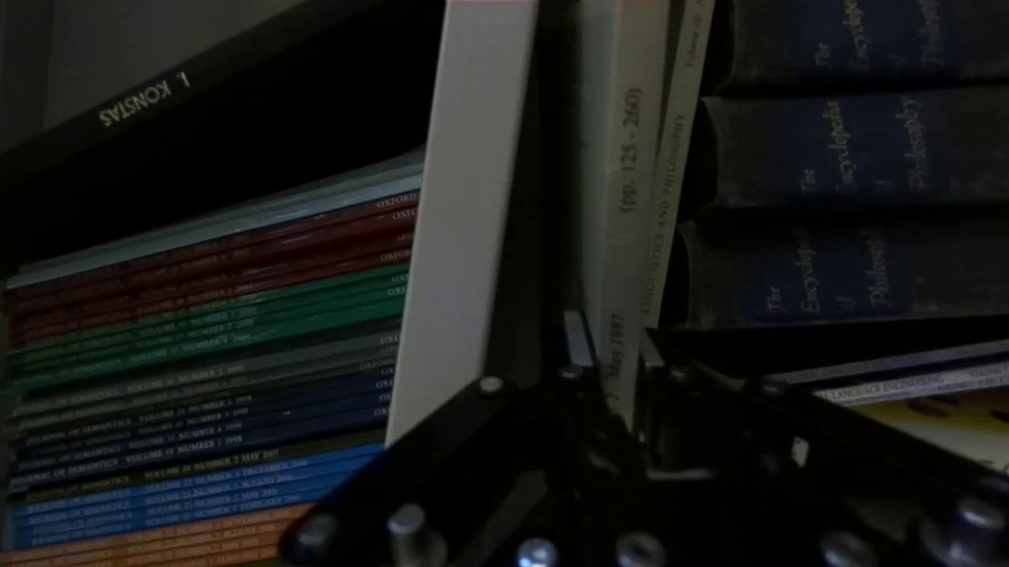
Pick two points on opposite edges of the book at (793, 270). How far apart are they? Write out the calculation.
Physical size ≈ 12.8 cm
Edges: (676, 276), (998, 262)
Size in the image = √((998 - 676)² + (276 - 262)²) = 322 px
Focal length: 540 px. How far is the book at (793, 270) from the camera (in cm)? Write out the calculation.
Depth = focal length × physical size / size in the image = 540 × 12.8 / 322 = 21.5 cm
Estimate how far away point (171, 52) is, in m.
0.446
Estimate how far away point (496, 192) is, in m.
0.147
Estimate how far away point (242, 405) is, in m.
0.292
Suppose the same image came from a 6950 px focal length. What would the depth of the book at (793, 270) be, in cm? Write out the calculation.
Depth = focal length × physical size / size in the image = 6950 × 12.8 / 322 = 276.3 cm
